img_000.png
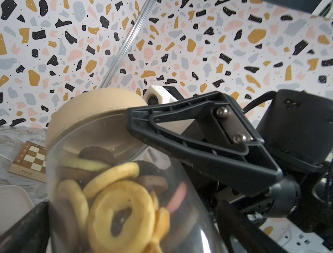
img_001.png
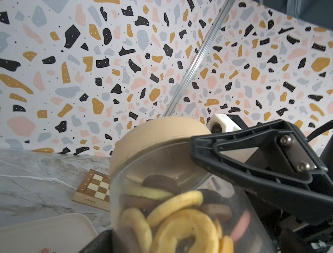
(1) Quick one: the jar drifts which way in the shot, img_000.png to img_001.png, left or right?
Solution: right
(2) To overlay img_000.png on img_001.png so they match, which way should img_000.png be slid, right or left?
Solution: right
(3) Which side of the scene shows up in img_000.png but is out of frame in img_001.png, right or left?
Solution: right
